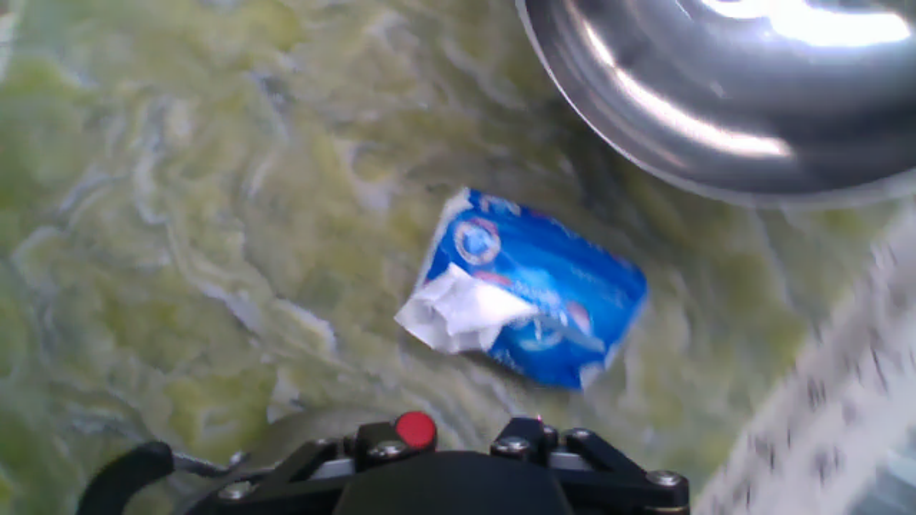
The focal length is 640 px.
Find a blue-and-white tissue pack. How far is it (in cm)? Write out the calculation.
Location: (525, 298)
Opposite edges: (428, 254), (620, 340)
Size in pixels = √((620 − 428)² + (340 − 254)²) = 210 px
Real size ≈ 14.0 cm
Distance = focal length × real size / size in pixels = 640 × 14.0 / 210 = 42.7 cm
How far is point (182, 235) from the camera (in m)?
0.490
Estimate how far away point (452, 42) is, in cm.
43.6
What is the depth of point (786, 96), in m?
0.383
